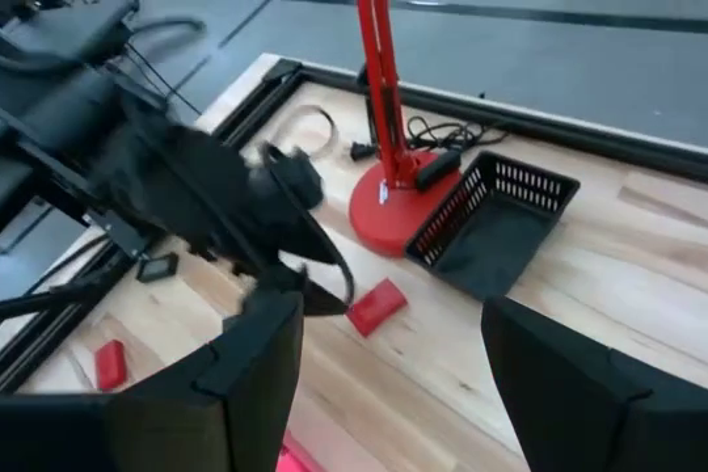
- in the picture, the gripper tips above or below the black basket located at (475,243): Below
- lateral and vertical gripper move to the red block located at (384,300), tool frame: Right 21 millimeters / down 170 millimeters
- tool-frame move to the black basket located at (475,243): Right 123 millimeters / down 117 millimeters / forward 348 millimeters
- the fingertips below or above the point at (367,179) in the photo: Below
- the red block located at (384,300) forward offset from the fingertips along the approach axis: 313 millimeters
